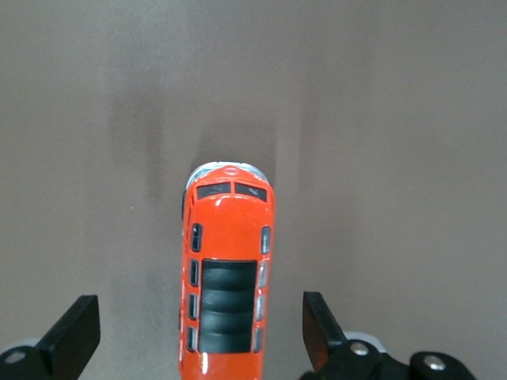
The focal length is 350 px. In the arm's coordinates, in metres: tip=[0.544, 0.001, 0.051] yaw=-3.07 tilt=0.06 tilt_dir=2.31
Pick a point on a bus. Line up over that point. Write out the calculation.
Bus: at (226, 282)
Spot straight below the gripper: (203, 294)
Gap right in the picture ≈ 0.011 m
Gap up in the picture ≈ 0.006 m
Picture right, in the arm's axes = (cos(yaw), sin(yaw)) = (cos(-3.07), sin(-3.07)) = (-0.997, -0.072)
Picture up, in the arm's axes = (-sin(yaw), cos(yaw)) = (0.072, -0.997)
Move = gap right × picture right + gap up × picture up = 0.011 × (-0.997, -0.072) + 0.006 × (0.072, -0.997) = (-0.011, -0.007) m
New position = tip + move = (0.544, 0.001) + (-0.011, -0.007) = (0.533, -0.006) m
Distance to move = √((-0.011)² + (-0.007)²) = 0.013 m
Lined up already (within 0.02 m)? 0.013 < 0.02, so yes
